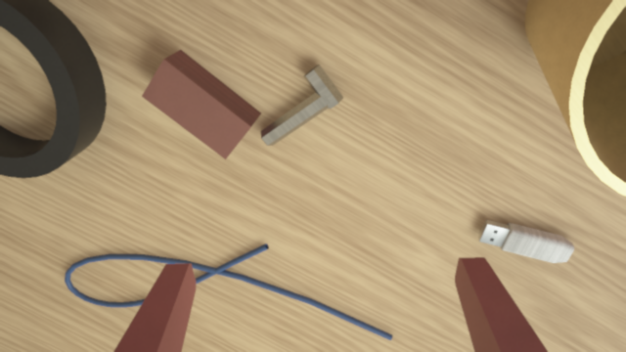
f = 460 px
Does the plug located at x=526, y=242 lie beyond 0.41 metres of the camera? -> no
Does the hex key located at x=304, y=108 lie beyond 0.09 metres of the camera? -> yes
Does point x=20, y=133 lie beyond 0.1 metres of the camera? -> yes
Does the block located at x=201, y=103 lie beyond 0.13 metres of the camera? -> yes
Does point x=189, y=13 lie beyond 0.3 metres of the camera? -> no
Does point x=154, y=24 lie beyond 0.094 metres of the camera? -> yes
